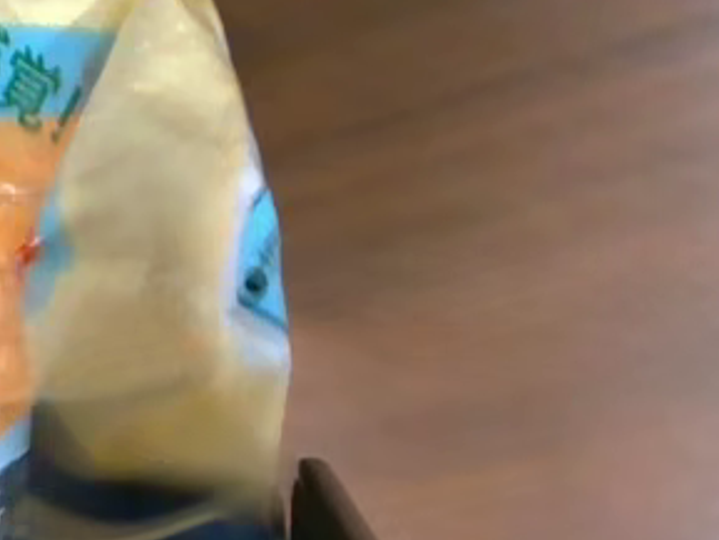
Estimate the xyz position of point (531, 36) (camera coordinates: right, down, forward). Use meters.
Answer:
(0.029, -0.040, 0.141)

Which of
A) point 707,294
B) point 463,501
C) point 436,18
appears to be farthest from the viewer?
point 463,501

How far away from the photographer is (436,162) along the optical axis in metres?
0.152

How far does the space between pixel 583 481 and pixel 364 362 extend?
0.178 ft

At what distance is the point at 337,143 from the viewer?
15.0 cm

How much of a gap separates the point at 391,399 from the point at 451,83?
0.068 metres

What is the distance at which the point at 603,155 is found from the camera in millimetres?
150

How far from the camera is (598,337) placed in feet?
0.546

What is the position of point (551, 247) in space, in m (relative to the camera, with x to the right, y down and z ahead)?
(0.035, -0.005, 0.158)

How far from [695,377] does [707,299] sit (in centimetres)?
1.7

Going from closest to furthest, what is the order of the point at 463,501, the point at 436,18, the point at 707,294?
the point at 436,18 < the point at 707,294 < the point at 463,501

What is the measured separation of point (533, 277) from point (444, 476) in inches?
2.03

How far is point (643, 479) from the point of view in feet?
0.596

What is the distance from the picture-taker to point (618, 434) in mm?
177

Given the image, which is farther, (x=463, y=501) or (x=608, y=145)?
(x=463, y=501)

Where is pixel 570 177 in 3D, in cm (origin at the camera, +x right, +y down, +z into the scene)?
(3.8, -1.7, 15.2)

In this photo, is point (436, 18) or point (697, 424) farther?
point (697, 424)

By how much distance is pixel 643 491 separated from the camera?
0.601 feet

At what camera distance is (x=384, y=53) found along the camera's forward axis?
5.61 inches

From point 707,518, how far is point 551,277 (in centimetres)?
6.8

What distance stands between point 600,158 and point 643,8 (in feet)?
0.087

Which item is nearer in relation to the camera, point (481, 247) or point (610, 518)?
point (481, 247)

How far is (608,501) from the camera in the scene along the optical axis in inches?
7.27
